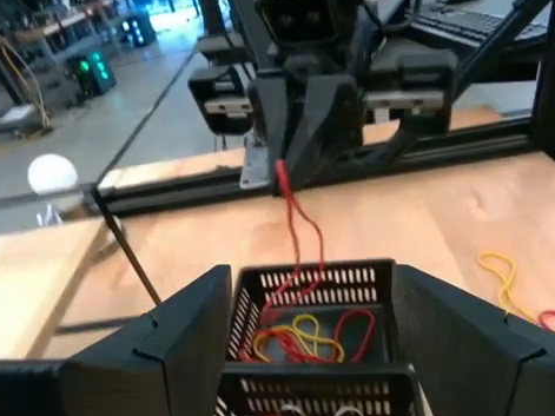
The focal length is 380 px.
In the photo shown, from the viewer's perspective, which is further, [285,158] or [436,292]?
[285,158]

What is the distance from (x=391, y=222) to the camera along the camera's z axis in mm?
491

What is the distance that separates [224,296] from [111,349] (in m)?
0.04

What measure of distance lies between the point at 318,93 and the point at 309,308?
244 millimetres

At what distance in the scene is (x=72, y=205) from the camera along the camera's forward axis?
1.741ft

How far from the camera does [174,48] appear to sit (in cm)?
506.7

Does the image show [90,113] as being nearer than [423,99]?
No

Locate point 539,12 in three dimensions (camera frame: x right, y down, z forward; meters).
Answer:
(0.311, -0.233, 0.453)

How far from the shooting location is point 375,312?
1.248 ft

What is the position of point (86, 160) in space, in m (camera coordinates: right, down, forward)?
(-1.532, -0.378, 3.041)

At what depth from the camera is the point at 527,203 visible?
46.6 centimetres

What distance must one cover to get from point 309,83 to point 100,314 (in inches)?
15.24

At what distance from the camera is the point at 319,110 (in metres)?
0.23

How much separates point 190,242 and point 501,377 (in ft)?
1.66

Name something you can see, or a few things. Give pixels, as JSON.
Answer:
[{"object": "red rubber band", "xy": [299, 236]}, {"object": "black mesh tray", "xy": [355, 279]}]

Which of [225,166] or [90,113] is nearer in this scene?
[225,166]

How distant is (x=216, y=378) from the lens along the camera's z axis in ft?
0.29

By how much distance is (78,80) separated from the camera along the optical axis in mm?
4353
